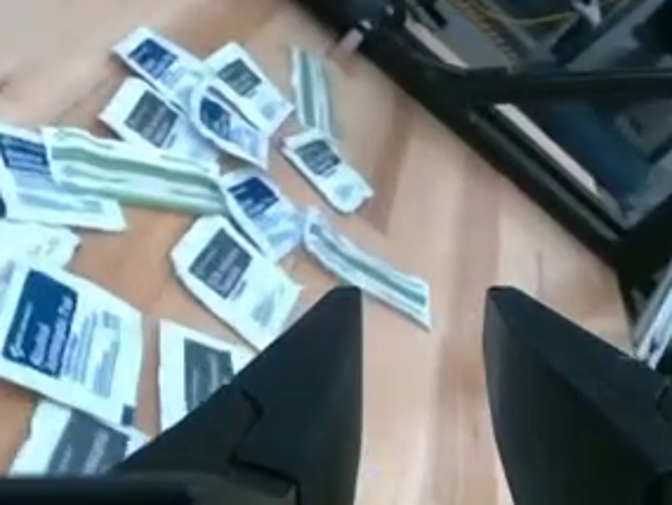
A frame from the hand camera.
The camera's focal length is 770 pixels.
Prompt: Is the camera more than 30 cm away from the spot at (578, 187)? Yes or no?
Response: Yes.

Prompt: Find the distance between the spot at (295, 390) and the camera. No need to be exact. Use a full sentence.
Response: In camera coordinates, the spot at (295, 390) has a depth of 7 cm.

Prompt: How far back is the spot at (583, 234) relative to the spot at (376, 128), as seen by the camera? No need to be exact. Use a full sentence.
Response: The distance from the camera to the spot at (583, 234) exceeds that to the spot at (376, 128) by 12 cm.

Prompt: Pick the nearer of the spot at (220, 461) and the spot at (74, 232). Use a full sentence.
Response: Of the two, the spot at (220, 461) and the spot at (74, 232), the one nearest the camera is the spot at (220, 461).

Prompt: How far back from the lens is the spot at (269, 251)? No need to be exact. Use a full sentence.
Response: The spot at (269, 251) is at a depth of 36 cm.

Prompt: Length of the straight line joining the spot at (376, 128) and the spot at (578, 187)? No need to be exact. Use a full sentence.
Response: Taking depth into account, the spot at (376, 128) and the spot at (578, 187) are 25 cm apart.

